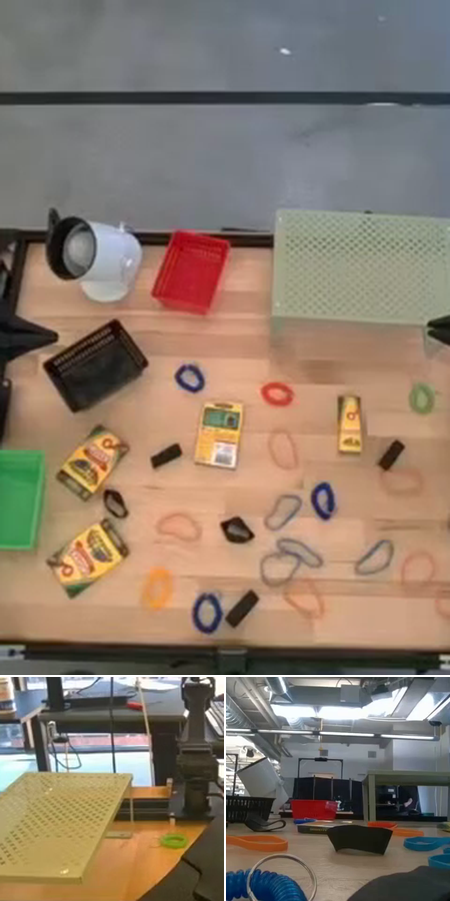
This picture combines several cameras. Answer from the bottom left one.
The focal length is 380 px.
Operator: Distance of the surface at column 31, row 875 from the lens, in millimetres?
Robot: Roughly 494 mm.
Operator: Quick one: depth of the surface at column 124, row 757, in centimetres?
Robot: Roughly 276.1 cm.
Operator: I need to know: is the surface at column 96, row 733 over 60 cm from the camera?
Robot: Yep.
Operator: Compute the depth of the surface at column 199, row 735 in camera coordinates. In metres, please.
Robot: Roughly 0.786 m.
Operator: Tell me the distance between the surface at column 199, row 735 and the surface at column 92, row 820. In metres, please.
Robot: Roughly 0.330 m.
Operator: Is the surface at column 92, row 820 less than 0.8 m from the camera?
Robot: Yep.
